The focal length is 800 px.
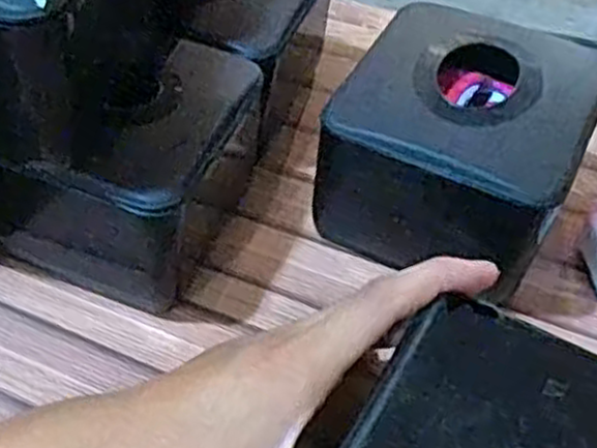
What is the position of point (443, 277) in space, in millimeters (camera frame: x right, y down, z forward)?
(54, 21, 318)

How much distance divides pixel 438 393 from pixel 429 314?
34 mm

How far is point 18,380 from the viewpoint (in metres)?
0.364

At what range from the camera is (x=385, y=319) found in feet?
1.005

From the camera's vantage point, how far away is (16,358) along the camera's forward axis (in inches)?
14.59

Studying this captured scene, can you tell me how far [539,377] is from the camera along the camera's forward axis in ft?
1.005

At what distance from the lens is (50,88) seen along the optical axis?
0.395 m

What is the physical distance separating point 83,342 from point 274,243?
0.116 metres

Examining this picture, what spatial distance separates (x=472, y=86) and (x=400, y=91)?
53 mm

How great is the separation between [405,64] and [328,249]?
10.5 centimetres

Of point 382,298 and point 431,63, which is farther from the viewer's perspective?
point 431,63

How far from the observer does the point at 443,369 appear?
30.2 centimetres

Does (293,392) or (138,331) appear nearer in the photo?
(293,392)

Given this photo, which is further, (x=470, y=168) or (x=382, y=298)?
(x=470, y=168)

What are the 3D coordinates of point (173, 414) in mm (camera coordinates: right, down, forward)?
(-47, 70, 289)

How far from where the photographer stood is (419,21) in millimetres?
438

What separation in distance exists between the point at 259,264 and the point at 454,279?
134 millimetres

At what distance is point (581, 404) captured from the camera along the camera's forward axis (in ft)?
0.983

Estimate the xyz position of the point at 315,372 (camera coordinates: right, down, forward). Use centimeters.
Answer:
(0.5, 5.5, 29.7)

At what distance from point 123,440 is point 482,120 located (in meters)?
0.221

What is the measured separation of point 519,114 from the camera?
39.0 centimetres
